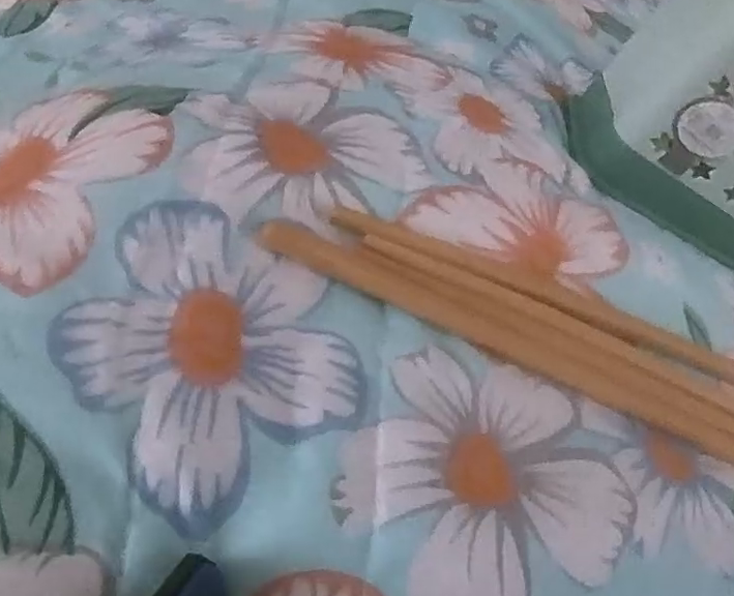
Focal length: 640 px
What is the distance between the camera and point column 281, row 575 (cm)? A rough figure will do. 10 cm
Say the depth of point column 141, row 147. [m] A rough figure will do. 0.14 m
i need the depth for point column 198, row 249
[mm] 137 mm
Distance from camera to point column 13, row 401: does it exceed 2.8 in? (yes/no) yes
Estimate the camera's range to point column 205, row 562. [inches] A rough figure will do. 4 in
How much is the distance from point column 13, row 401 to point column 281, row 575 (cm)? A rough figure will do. 6 cm
